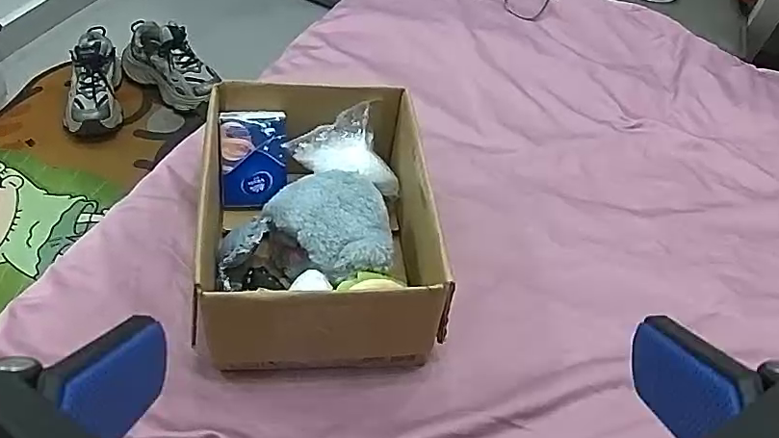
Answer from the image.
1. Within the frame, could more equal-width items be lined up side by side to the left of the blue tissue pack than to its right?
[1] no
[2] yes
[1] no
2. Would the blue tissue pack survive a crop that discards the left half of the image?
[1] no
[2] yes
[1] no
